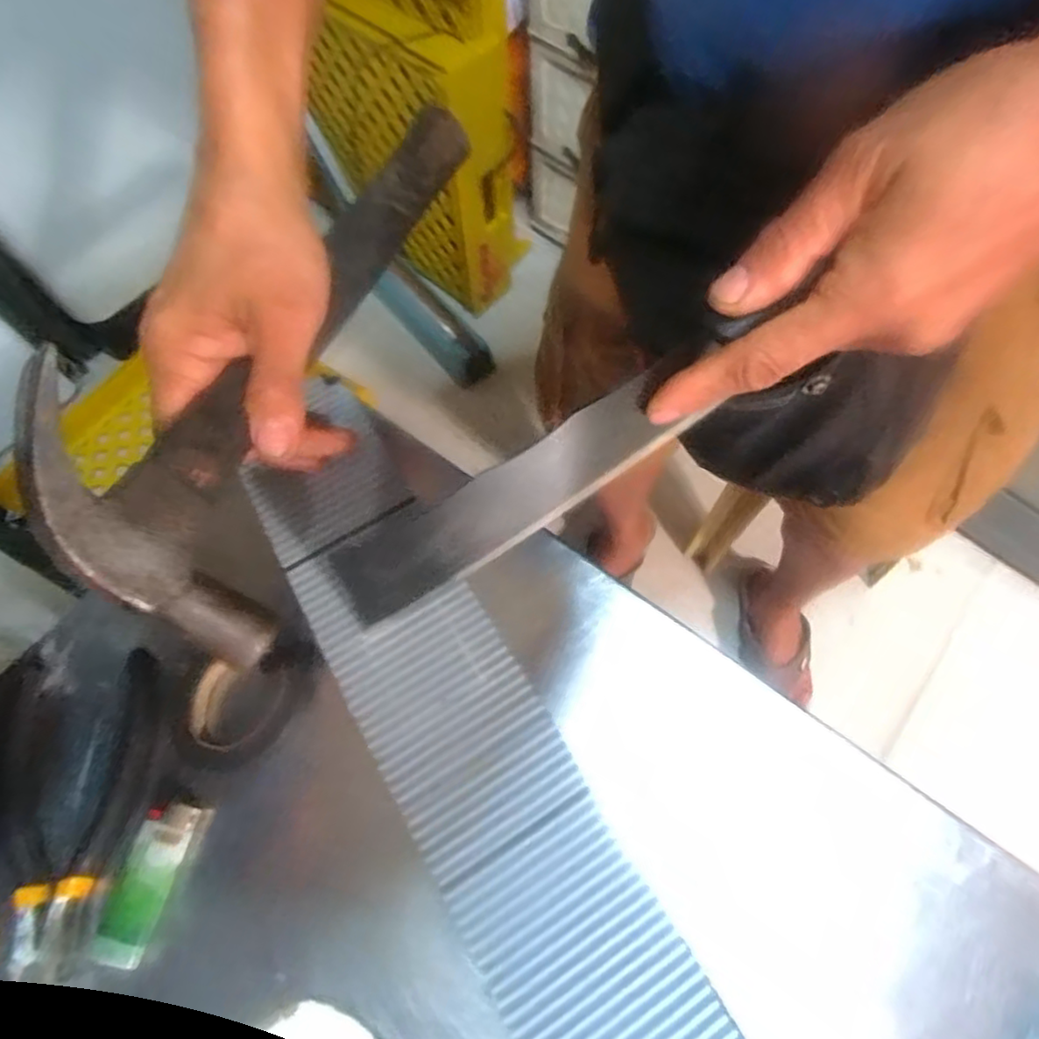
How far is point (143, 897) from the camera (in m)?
0.255
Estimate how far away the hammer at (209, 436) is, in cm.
29.1
